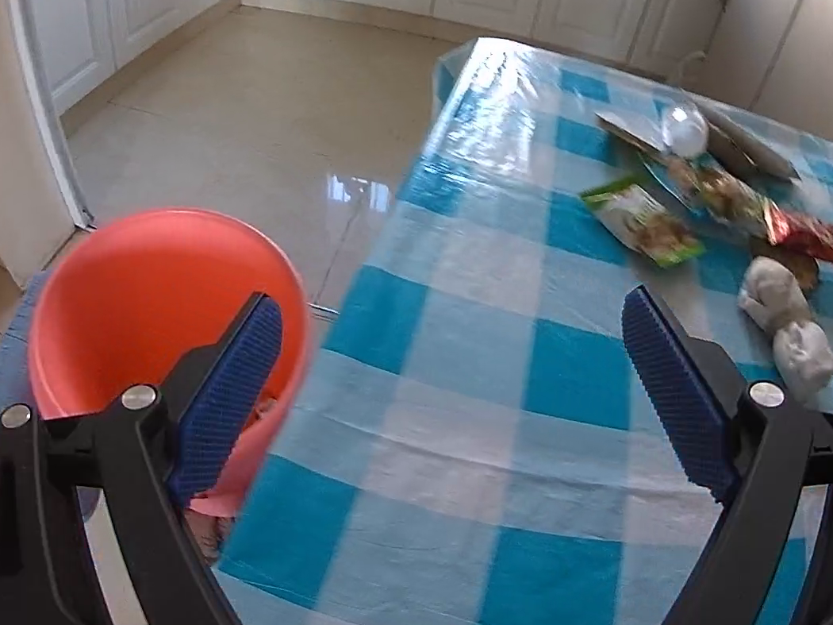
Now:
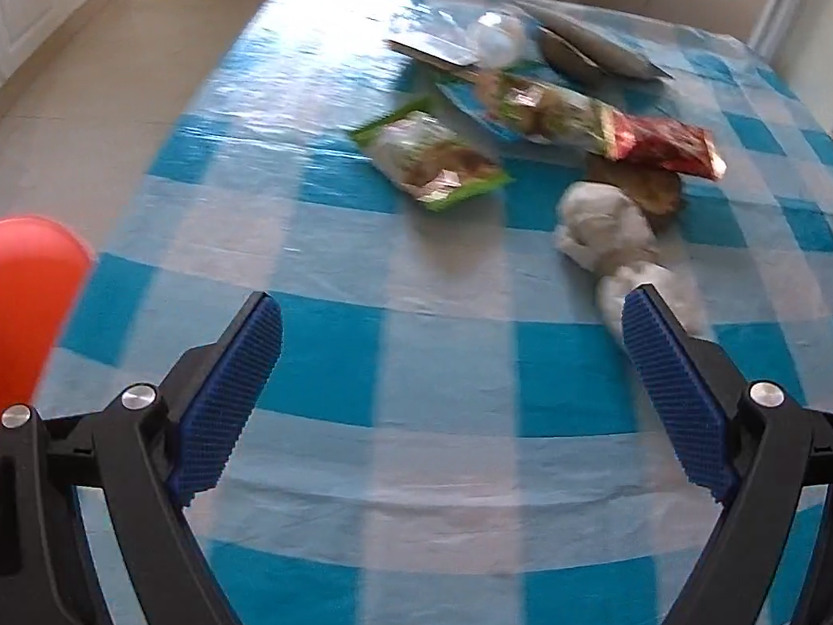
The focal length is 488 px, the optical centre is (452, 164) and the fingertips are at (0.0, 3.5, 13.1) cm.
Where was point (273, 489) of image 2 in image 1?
[556, 480]
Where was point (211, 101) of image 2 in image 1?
[446, 144]
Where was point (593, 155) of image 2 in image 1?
[757, 237]
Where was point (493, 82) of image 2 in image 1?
[682, 168]
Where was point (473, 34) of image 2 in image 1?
[661, 124]
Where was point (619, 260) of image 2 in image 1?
[789, 317]
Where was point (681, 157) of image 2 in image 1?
[821, 246]
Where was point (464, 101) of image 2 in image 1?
[664, 181]
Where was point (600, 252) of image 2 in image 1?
[775, 311]
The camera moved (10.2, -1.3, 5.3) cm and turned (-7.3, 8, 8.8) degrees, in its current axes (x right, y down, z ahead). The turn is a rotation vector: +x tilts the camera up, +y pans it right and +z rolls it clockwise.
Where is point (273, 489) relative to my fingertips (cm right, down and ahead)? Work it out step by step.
In image 1: (556, 480)
Lens distortion: too large to triangulate
Depth ≈ 13.9 cm
Right of the camera ≈ -6.5 cm
Down from the camera ≈ 11.8 cm
Offset = (right, down, depth) - fingertips = (-6.5, 11.8, 13.9) - (0.0, 3.5, 13.1) = (-6.5, 8.3, 0.8) cm
Between the fingers? no
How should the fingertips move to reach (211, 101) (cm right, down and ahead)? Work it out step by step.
In image 1: (446, 144)
Lens distortion: too large to triangulate
Depth ≈ 29.7 cm
Right of the camera ≈ -16.2 cm
Down from the camera ≈ -4.2 cm
Offset = (right, down, depth) - fingertips = (-16.2, -4.2, 29.7) - (0.0, 3.5, 13.1) = (-16.2, -7.7, 16.6) cm
Between the fingers? no
